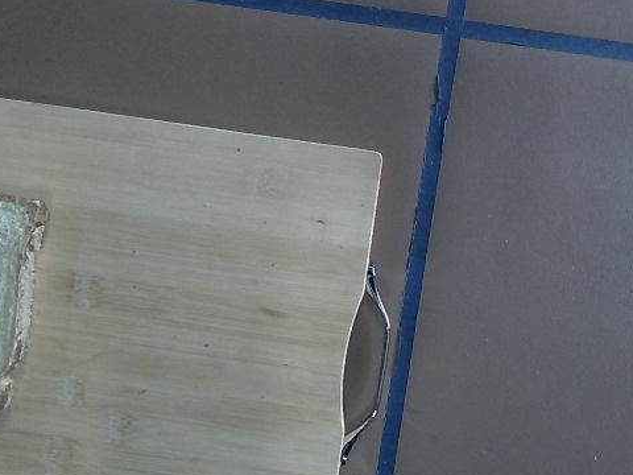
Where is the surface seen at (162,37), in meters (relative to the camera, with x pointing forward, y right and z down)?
(0.367, -0.091, -0.118)

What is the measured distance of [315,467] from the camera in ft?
1.17

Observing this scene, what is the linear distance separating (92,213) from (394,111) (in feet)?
0.61

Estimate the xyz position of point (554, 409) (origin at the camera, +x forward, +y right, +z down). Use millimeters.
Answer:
(358, 143, 103)

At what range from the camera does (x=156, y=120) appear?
357mm

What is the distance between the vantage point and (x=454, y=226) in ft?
1.18

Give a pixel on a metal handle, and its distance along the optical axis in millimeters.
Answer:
[387,346], 362 millimeters

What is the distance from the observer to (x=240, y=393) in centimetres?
35.6

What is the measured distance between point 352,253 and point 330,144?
0.07 m

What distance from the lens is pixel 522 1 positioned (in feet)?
1.17

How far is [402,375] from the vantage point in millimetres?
362

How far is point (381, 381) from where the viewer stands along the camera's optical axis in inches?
14.26

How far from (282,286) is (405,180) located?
96 mm

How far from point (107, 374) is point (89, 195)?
0.341 feet

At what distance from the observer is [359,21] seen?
14.21 inches
